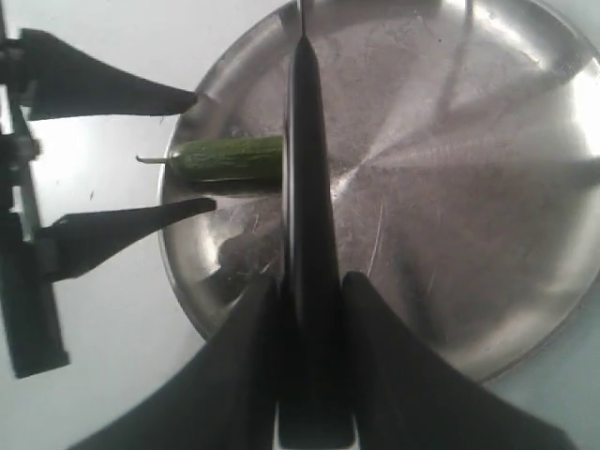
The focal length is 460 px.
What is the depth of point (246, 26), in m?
0.35
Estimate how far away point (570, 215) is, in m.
0.23
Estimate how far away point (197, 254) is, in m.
0.28
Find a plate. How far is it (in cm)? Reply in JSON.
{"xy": [463, 103], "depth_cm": 27.0}
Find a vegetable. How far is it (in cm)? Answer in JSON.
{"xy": [245, 158], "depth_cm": 27.9}
